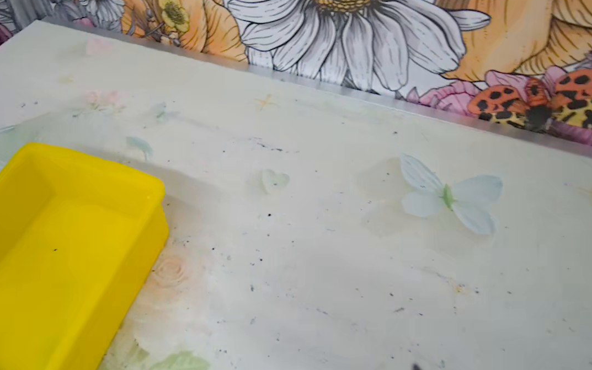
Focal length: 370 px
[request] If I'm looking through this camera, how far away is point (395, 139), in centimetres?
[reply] Roughly 49.5 centimetres.
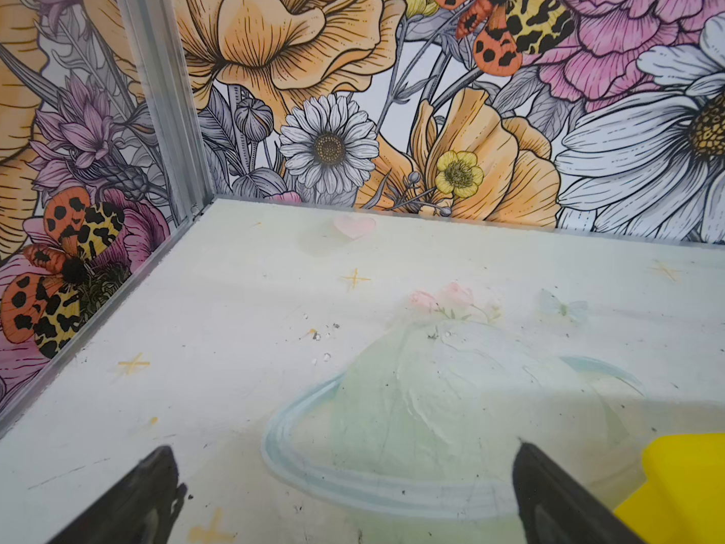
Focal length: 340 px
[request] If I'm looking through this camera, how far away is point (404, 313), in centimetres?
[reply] Roughly 31.4 centimetres.
